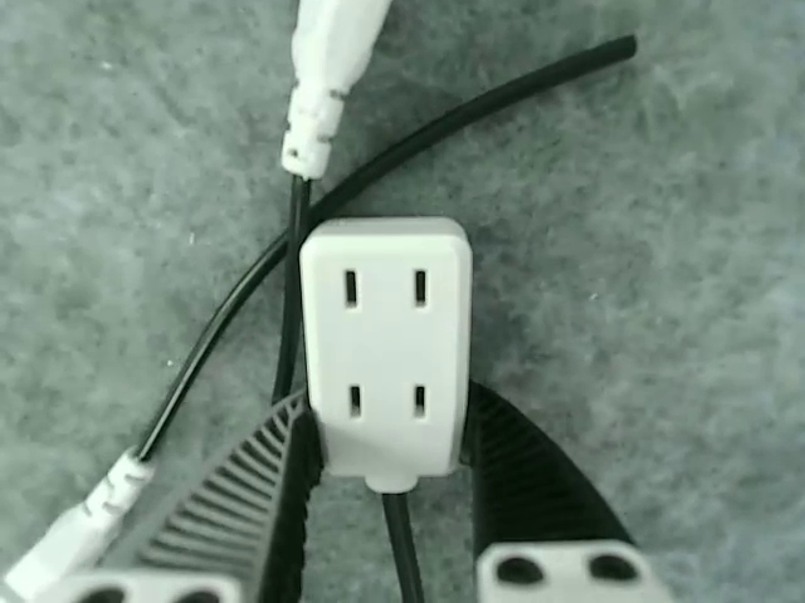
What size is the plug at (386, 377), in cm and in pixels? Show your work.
Actual size ≈ 5.3 cm
Endpoints: (386, 219), (386, 493)
Size in the image = 493 − 219 = 274 px
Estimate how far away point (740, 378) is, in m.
0.13
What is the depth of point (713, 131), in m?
0.11
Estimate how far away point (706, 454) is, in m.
0.14
